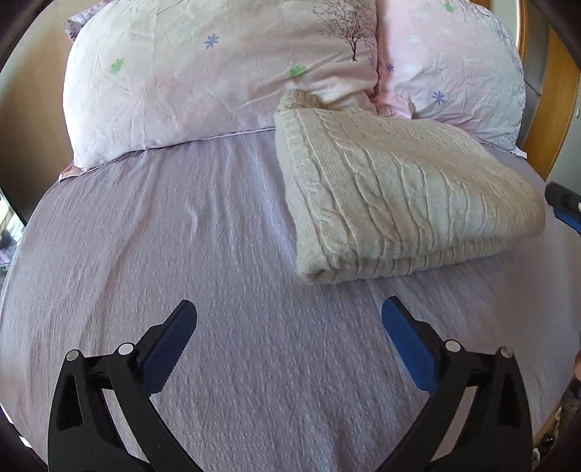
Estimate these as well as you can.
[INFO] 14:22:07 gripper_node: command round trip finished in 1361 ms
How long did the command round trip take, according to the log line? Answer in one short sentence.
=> The command round trip took 1361 ms.
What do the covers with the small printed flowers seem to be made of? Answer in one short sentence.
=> They seem to be made of fabric.
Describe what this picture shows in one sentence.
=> A black two-fingered gripper is held over a bed with a greyish-lilac sheet, white patterned pillows and a cream, textured padded item.
Please compare the spot at pixel <301, 377> and the lilac bed sheet near <181, 254> and say which is nearer to the camera.
=> the spot at pixel <301, 377>
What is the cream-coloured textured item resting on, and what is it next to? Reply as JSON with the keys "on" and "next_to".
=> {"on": "bed", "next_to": "pillows"}
